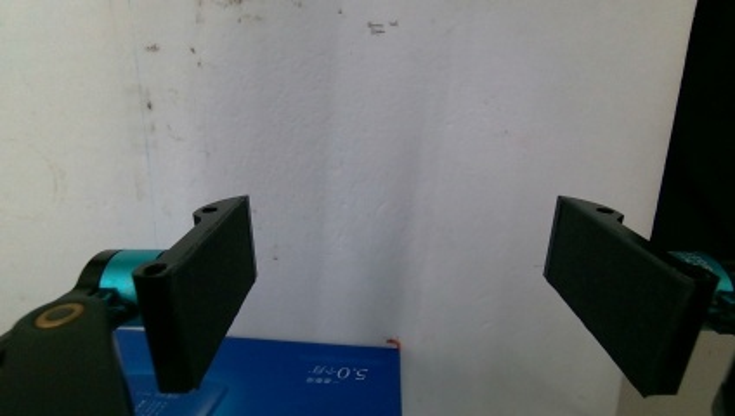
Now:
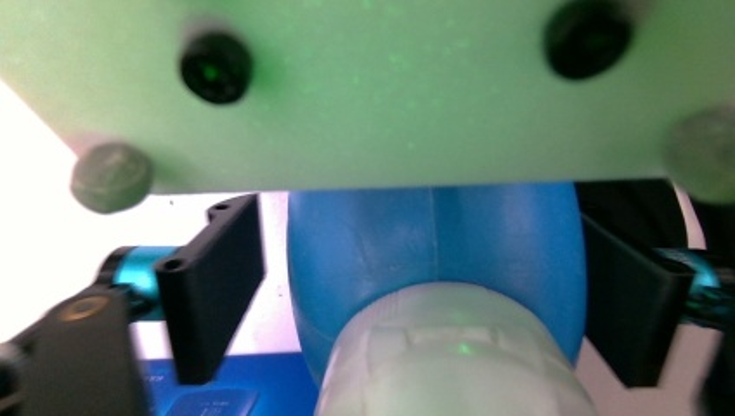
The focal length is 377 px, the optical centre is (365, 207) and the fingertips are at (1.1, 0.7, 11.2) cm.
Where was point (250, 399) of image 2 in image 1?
[214, 395]
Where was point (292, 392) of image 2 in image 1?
[280, 390]
